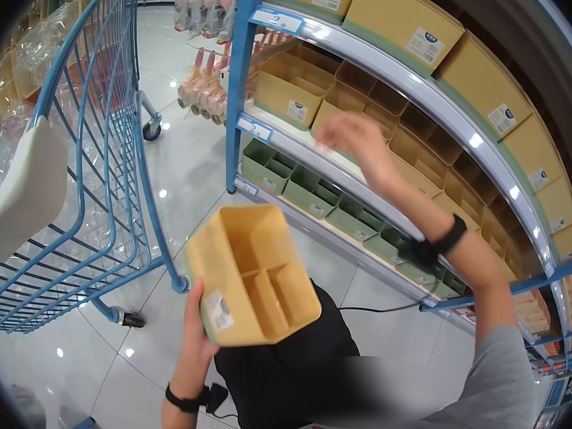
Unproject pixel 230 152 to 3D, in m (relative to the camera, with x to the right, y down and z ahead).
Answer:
(-0.162, -0.182, 0.615)

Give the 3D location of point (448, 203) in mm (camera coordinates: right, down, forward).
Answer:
(356, -24, 387)

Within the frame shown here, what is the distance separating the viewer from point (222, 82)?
42.0 centimetres

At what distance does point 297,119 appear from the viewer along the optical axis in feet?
1.546

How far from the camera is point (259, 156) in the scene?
675 millimetres

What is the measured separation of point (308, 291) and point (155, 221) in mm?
416

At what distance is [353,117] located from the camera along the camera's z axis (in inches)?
10.76

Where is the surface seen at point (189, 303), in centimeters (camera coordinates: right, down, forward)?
(-12.8, 11.6, 25.3)

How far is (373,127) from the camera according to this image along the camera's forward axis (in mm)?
254

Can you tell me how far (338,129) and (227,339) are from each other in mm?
297

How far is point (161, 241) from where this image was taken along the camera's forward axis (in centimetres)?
48.9

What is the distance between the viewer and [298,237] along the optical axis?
0.829 metres

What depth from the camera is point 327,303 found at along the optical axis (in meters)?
0.414

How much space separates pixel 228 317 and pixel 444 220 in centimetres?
28.5

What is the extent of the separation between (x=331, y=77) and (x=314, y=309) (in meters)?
0.493

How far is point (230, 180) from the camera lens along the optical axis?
2.452 feet

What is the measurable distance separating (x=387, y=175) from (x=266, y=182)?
49.5 centimetres

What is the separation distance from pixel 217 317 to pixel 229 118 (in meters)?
0.440
